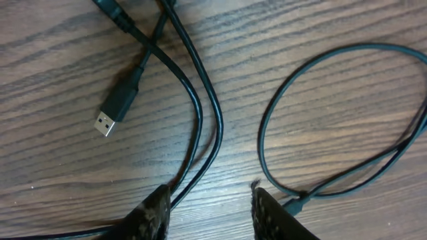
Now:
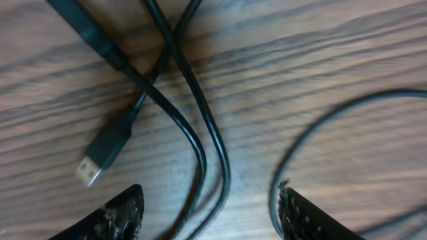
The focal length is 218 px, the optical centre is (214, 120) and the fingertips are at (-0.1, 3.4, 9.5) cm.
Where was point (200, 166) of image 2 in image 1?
[197, 118]
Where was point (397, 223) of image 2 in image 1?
[367, 164]
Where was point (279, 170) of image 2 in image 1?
[263, 119]
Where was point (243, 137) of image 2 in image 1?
[231, 90]
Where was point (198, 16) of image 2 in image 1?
out of view
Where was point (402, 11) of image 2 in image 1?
out of view
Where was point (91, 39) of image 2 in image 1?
[103, 3]
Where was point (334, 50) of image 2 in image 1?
[302, 11]
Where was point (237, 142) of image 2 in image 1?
[227, 95]
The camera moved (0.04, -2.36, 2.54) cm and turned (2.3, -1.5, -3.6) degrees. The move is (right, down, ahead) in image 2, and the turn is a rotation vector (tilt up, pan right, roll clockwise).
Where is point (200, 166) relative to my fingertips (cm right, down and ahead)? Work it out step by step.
Match in image 1: (197, 118)
Lens distortion: small
Corrected for the turn = (197, 118) rotated by (-2.3, 1.5, 3.6) degrees = (203, 126)
Parallax in y = 126 - 166 = -40 px
Pixels from centre = 126 - 120 = 6 px
Depth = (focal length * move down - pixels from centre * move ahead) / parallax = (218 * (-2.36) - 6 * 2.54) / (-40) = (-514.48 - 15.24) / (-40) = -529.72 / (-40) = 13.2 cm
Right of the camera = (x - centre x) * depth / focal length = (200 - 214) * 13.2 / 218 = -0.8 cm
Down from the camera = (y - centre y) * depth / focal length = (166 - 120) * 13.2 / 218 = 2.8 cm
From the fingertips = (right, down, depth) - fingertips = (-0.8, 2.8, 13.2) - (-0.1, 3.4, 9.5) = (-0.7, -0.6, 3.7) cm
Between the fingers? no
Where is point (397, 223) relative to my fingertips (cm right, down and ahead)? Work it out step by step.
Match in image 1: (367, 164)
Lens distortion: small
Corrected for the turn = (367, 164) rotated by (-2.3, 1.5, 3.6) degrees = (374, 184)
Parallax in y = 184 - 223 = -39 px
Pixels from centre = 184 - 120 = 64 px
Depth = (focal length * move down - pixels from centre * move ahead) / parallax = (218 * (-2.36) - 64 * 2.54) / (-39) = (-514.48 - 162.56) / (-39) = -677.04 / (-39) = 17.4 cm
Right of the camera ~ 14.8 cm
Down from the camera ~ 8.4 cm
From the fingertips = (right, down, depth) - fingertips = (14.8, 8.4, 17.4) - (-0.1, 3.4, 9.5) = (14.9, 5.0, 7.9) cm
Between the fingers? no
